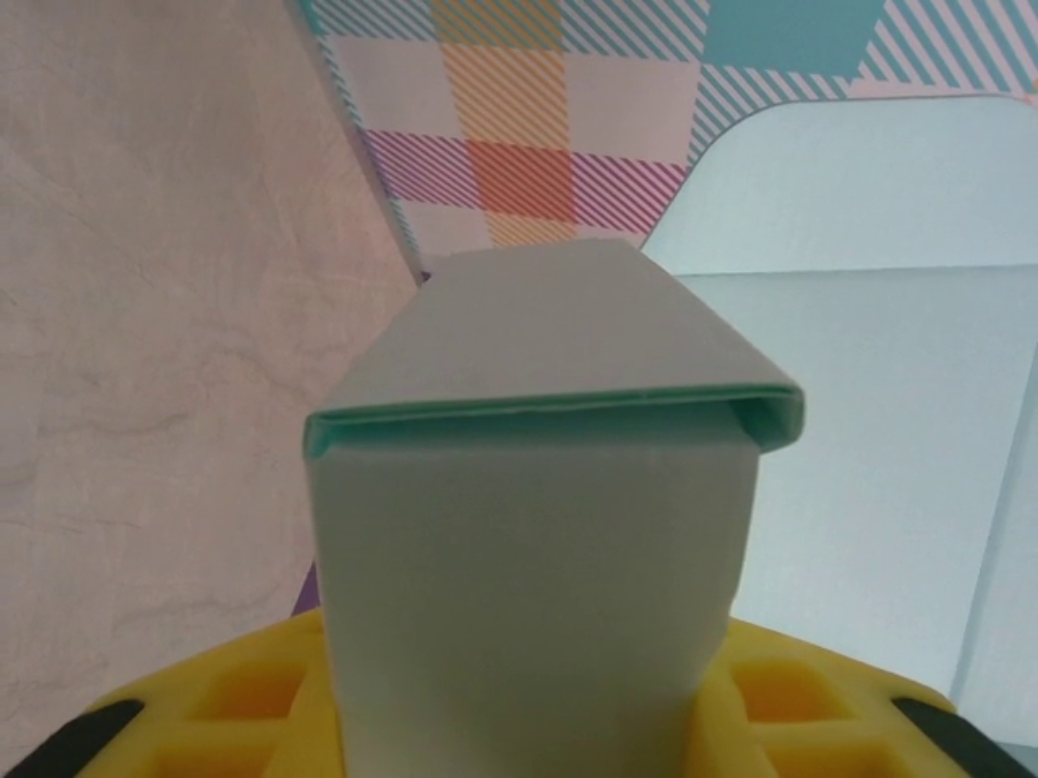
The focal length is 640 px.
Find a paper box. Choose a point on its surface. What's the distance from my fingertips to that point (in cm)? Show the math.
Where the fingertips would meet: at (515, 632), depth ≈ 9.3 cm
Paper box: at (531, 462), depth ≈ 5.4 cm
Ahead = object depth - fingertip depth = 5.4 - 9.3 = -3.9 cm
Right of the fingertips ≈ 0.1 cm
Down from the fingertips ≈ -2.9 cm
Straight-line distance = √(ahead² + right² + down²) = √((-3.9)² + 0.1² + (-2.9)²) = 4.9 cm
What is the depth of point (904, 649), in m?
0.179
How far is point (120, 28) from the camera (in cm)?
29.3
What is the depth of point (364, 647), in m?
0.061
